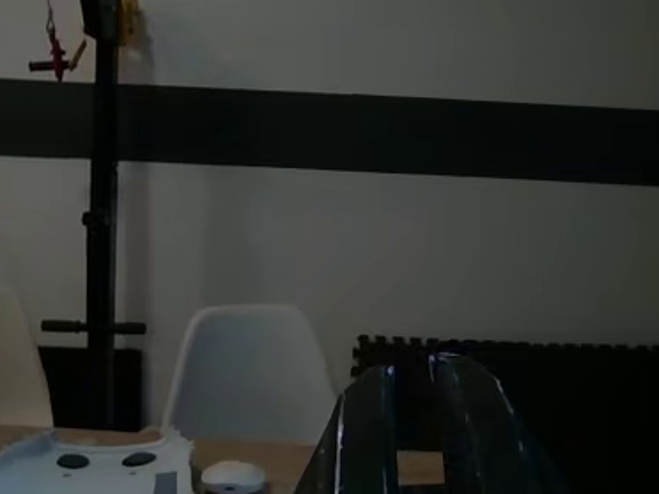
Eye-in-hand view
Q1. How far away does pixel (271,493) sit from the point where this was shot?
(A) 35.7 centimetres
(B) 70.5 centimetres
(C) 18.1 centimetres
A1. (B) 70.5 centimetres

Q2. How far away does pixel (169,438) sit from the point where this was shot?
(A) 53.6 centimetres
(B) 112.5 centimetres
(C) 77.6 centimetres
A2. (C) 77.6 centimetres

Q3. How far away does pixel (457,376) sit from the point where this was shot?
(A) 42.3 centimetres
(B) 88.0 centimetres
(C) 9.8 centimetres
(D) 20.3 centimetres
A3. (C) 9.8 centimetres

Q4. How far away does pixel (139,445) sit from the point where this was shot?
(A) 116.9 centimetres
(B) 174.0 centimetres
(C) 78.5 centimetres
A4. (C) 78.5 centimetres

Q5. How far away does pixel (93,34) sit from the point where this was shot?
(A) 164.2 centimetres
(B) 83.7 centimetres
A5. (A) 164.2 centimetres

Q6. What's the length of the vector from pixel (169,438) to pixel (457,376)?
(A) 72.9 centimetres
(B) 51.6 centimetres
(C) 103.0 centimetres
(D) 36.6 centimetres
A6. (A) 72.9 centimetres

